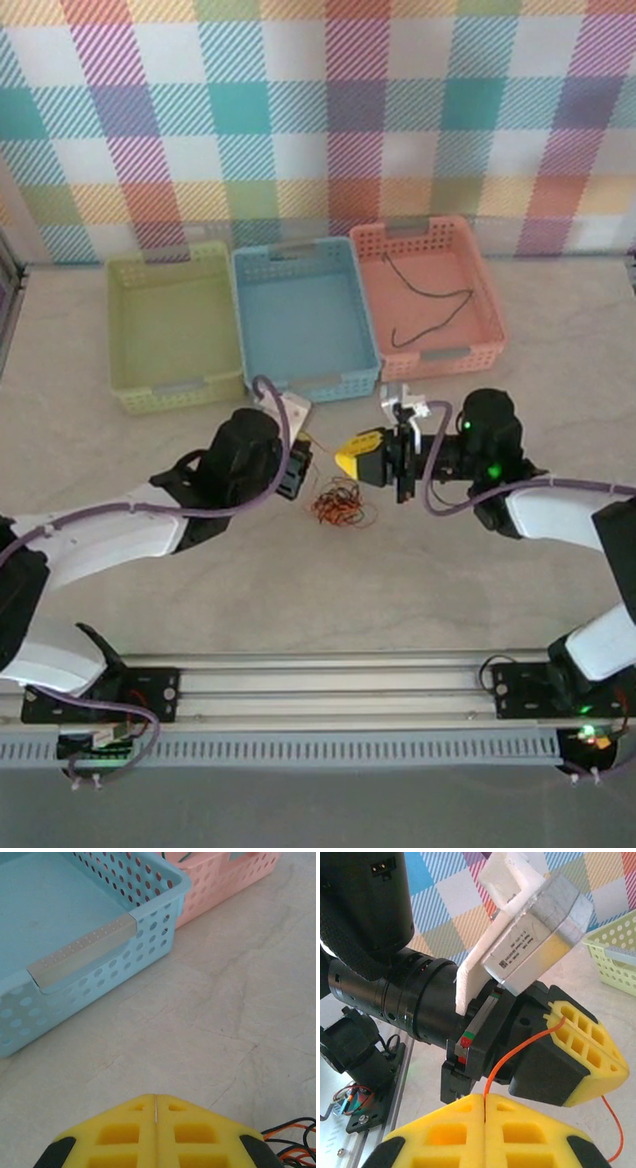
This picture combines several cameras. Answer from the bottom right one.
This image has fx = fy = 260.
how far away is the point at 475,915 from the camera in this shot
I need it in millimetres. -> Estimated at 649 millimetres.
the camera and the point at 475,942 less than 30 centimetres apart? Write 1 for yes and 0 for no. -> 0
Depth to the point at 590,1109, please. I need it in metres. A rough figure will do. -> Somewhere near 0.26 metres.
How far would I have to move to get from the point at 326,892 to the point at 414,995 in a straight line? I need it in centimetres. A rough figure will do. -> It's about 7 centimetres.
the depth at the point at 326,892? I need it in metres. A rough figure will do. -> It's about 0.12 metres away.
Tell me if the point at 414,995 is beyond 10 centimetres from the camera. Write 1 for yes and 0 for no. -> 1
